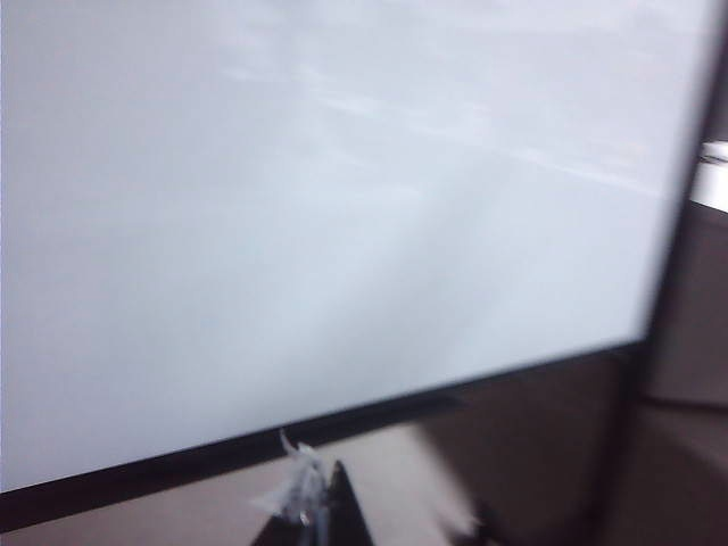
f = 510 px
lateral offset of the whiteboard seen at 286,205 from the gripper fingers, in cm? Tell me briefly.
6.4 cm left, roughly.

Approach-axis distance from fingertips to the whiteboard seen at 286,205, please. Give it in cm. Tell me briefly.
32.3 cm or so.

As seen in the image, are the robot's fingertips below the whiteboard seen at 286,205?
Yes.

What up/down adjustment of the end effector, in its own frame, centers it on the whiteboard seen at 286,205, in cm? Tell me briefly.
Move the gripper 7.2 cm down.

